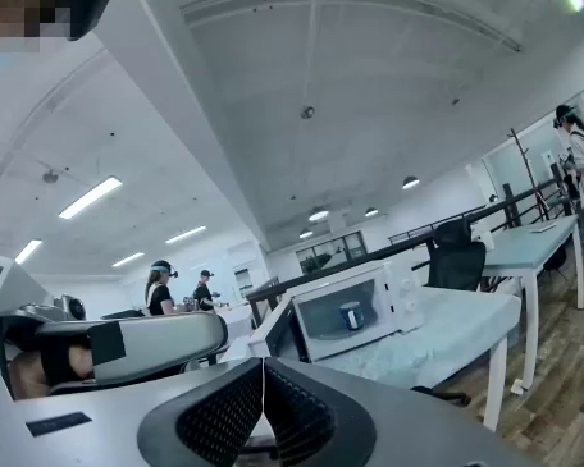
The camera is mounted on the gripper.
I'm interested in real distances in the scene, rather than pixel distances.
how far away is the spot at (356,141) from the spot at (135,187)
Roughly 4.54 m.

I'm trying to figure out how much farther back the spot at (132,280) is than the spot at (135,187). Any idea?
Roughly 1.32 m.

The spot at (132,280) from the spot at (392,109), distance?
Roughly 7.46 m.

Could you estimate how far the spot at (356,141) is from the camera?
Roughly 4.04 m.

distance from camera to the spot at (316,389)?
Roughly 0.06 m.

